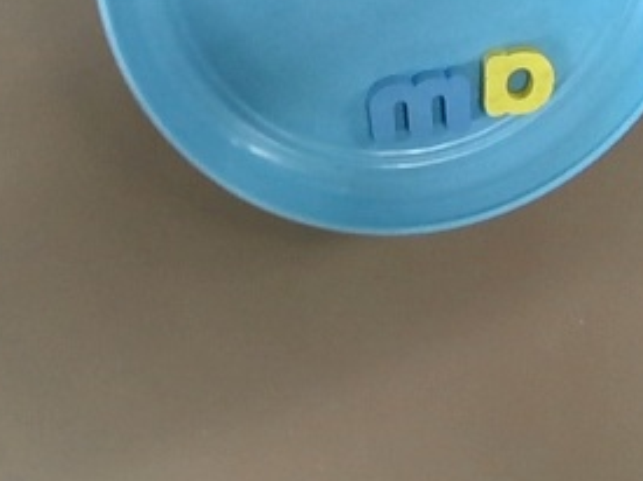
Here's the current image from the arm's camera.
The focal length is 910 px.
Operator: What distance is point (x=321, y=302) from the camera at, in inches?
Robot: About 14.7 inches.
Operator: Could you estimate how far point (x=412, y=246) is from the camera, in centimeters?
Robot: About 36.2 centimeters.
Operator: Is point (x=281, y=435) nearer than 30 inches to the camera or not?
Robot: Yep.
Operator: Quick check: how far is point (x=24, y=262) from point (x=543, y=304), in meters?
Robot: About 0.212 meters.
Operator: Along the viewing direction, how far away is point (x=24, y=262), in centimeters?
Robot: About 35.1 centimeters.
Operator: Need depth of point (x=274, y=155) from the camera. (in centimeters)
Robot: About 31.8 centimeters.
